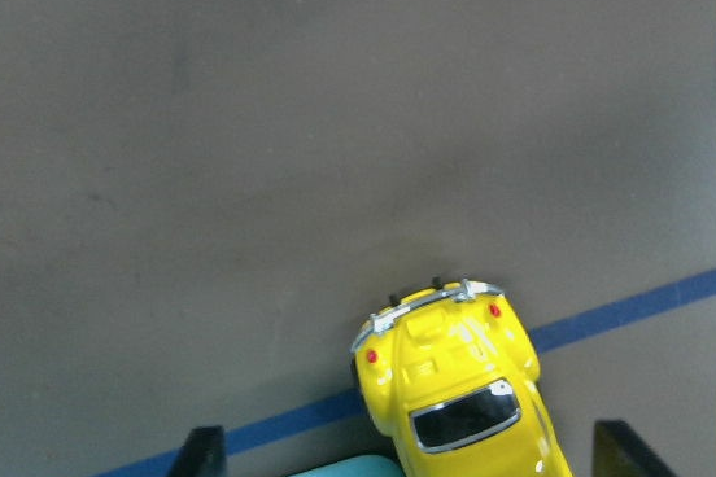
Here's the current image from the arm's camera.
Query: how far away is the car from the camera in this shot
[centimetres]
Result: 14.7 centimetres
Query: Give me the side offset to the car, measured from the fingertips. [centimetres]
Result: right 0.9 centimetres
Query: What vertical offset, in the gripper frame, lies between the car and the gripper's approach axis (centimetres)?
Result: up 2.5 centimetres
